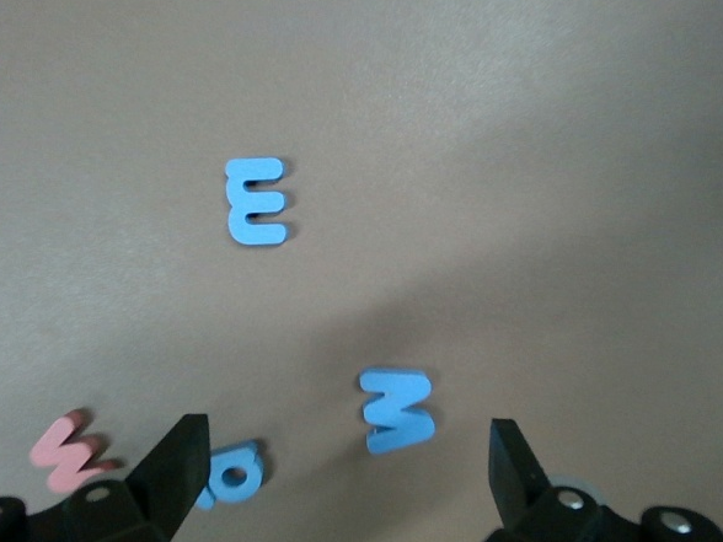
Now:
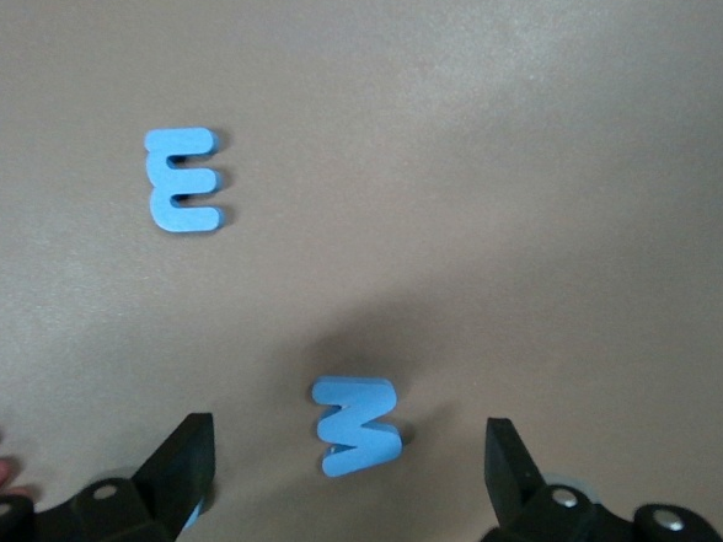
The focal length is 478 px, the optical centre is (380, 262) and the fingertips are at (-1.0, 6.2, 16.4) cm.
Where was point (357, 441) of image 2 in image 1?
[397, 423]
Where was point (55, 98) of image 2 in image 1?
[149, 131]
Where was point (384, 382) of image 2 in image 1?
[420, 374]
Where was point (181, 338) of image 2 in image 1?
[247, 334]
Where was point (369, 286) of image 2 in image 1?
[408, 291]
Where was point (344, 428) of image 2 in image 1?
[386, 412]
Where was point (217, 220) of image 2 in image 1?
[283, 235]
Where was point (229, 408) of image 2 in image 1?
[287, 394]
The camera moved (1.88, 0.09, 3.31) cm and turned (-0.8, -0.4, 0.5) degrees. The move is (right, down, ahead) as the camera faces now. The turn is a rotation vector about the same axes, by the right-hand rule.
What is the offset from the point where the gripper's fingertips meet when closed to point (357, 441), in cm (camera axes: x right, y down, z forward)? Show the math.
Match in image 1: (397, 423)
Lens distortion: small
Without the rotation = (397, 423) rotated by (0.8, 0.4, -0.5) degrees = (402, 415)
Shift in x = 402 - 357 = 45 px
Pixels from centre = 402 - 380 = 22 px
Depth = (focal length * move right - pixels from centre * move ahead) / shift = (478 * 1.88 - 22 * 3.31) / 45 = (898.64 - 72.82) / 45 = 825.82 / 45 = 18.4 cm
Right of the camera = (x - centre x) * depth / focal length = (357 - 380) * 18.4 / 478 = -0.9 cm
Down from the camera = (y - centre y) * depth / focal length = (441 - 262) * 18.4 / 478 = 6.9 cm
Offset = (right, down, depth) - fingertips = (-0.9, 6.9, 18.4) - (-1.0, 6.2, 16.4) = (0.1, 0.7, 2.0) cm
If I closed now, would that point be between the fingertips? no
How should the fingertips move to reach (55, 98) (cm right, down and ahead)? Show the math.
Match in image 1: (149, 131)
Lens distortion: small
Without the rotation = (149, 131) rotated by (0.8, 0.4, -0.5) degrees = (151, 126)
Shift in x = 151 - 55 = 96 px
Pixels from centre = 151 - 380 = -229 px
Depth = (focal length * move right - pixels from centre * move ahead) / shift = (478 * 1.88 - (-229) * 3.31) / 96 = (898.64 - (-757.99)) / 96 = 1656.63 / 96 = 17.3 cm
Right of the camera ~ -11.9 cm
Down from the camera ~ -6.0 cm
Offset = (right, down, depth) - fingertips = (-11.9, -6.0, 17.3) - (-1.0, 6.2, 16.4) = (-10.9, -12.2, 0.9) cm
If I closed now, would that point be between the fingertips? no
